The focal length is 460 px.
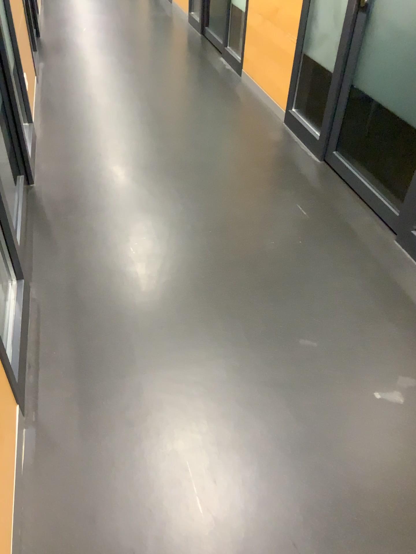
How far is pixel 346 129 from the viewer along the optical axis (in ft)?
11.2

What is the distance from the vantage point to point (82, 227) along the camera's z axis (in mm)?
2348

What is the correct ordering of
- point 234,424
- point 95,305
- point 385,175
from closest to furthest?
point 234,424
point 95,305
point 385,175

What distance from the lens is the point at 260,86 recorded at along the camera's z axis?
390 centimetres

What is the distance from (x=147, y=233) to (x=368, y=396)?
4.20ft

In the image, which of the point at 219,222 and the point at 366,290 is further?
the point at 219,222

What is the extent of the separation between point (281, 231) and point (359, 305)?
60cm

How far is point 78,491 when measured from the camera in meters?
1.33

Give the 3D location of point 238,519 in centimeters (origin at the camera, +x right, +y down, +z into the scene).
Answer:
(9, 70, 130)

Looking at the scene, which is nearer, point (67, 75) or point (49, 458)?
point (49, 458)

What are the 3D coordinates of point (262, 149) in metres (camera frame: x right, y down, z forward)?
(0.37, -0.83, 3.15)

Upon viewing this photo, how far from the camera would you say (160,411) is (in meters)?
1.56

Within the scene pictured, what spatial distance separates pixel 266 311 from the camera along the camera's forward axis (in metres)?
1.95

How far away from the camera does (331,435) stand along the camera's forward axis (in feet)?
4.96

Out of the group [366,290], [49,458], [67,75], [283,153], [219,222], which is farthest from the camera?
[67,75]

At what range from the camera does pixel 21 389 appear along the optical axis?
1.48 meters

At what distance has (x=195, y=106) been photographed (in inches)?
146

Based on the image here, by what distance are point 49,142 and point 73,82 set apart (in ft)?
4.16

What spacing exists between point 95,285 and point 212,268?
1.75ft

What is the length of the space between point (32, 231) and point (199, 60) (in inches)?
125

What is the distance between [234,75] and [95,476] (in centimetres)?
389

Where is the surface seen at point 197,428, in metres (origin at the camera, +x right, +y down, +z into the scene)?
(-0.03, 0.52, 1.51)

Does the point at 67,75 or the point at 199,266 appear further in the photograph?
the point at 67,75
